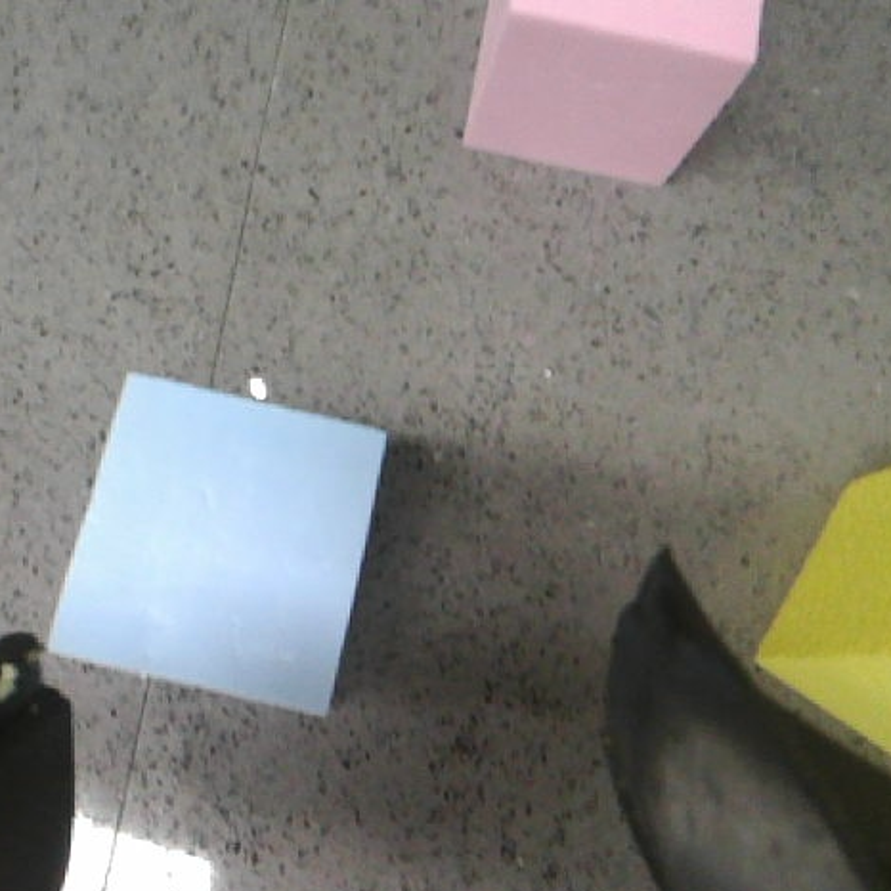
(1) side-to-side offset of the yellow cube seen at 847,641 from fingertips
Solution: right 4.6 inches
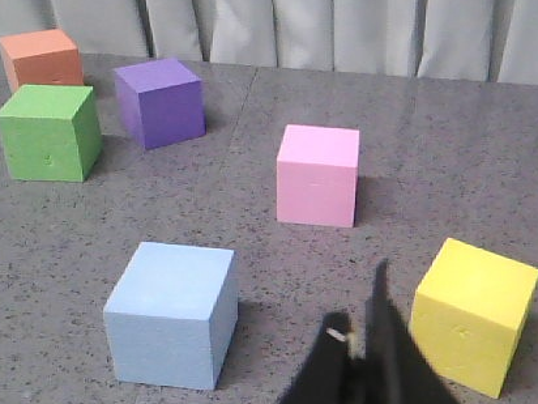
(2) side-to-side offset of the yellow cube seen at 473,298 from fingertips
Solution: right 2.6 inches
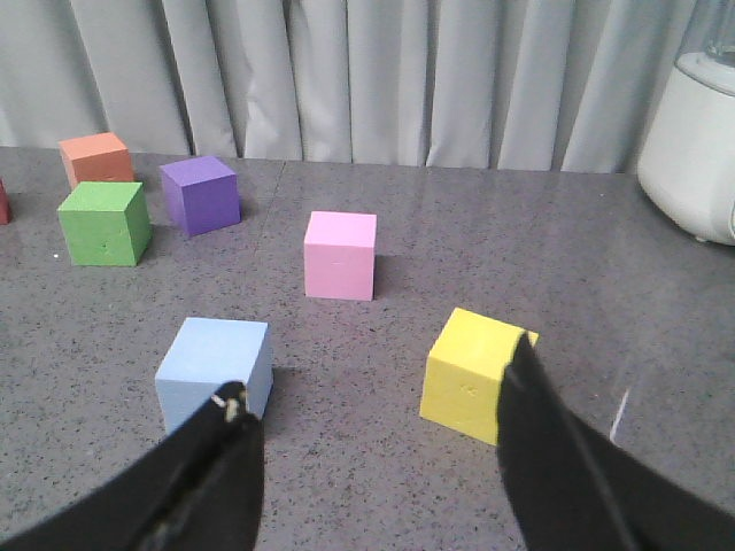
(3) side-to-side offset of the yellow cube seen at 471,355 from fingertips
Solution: right 2.6 inches
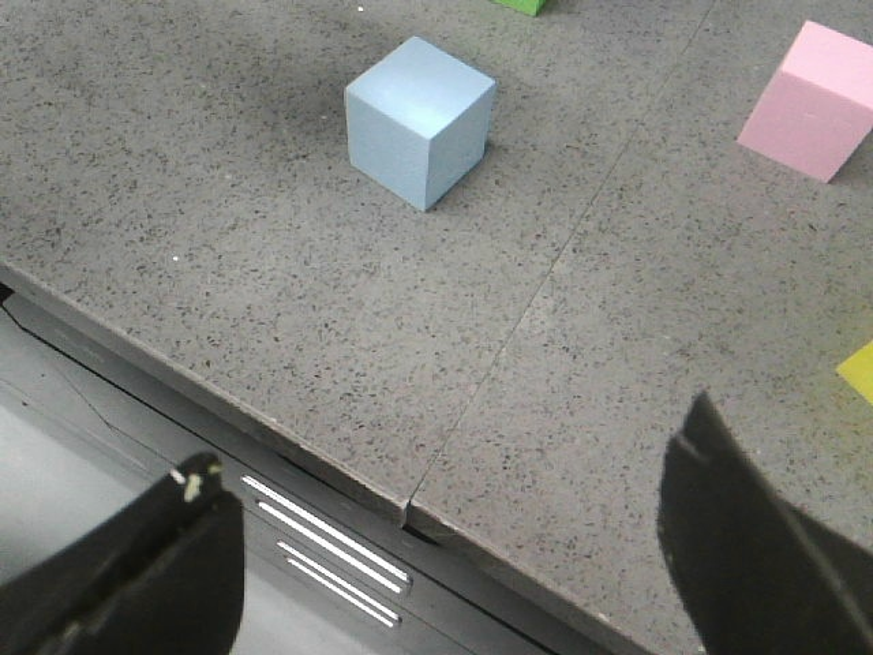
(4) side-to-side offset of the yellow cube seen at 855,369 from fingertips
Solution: right 8.5 inches
